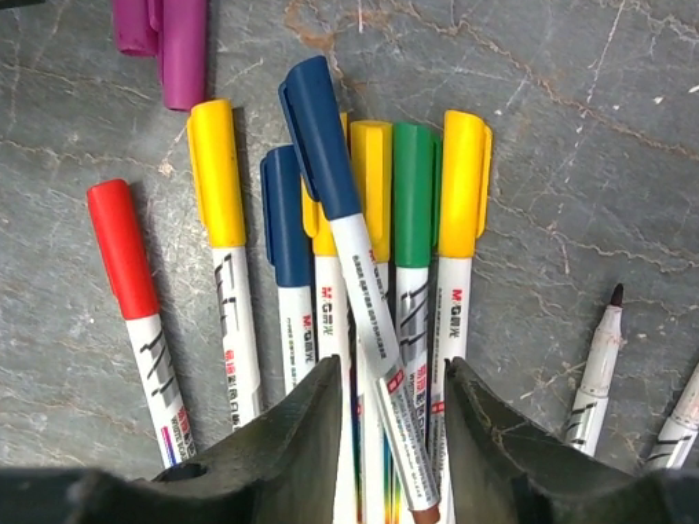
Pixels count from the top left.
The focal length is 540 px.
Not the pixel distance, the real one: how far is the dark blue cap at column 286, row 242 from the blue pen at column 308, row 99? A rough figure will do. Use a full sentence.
The Euclidean distance from the dark blue cap at column 286, row 242 to the blue pen at column 308, row 99 measures 4 centimetres.
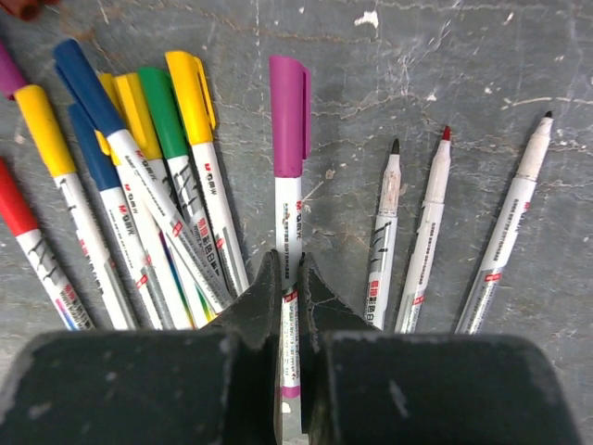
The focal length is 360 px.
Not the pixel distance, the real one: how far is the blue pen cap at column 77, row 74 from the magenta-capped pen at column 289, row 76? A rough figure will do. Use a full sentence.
The Euclidean distance from the blue pen cap at column 77, row 74 to the magenta-capped pen at column 289, row 76 measures 10 centimetres.
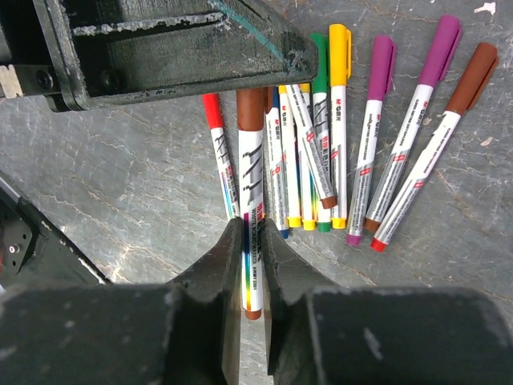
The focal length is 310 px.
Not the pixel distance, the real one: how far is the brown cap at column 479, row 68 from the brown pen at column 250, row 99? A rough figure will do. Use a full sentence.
The Euclidean distance from the brown cap at column 479, row 68 to the brown pen at column 250, row 99 measures 15 centimetres.
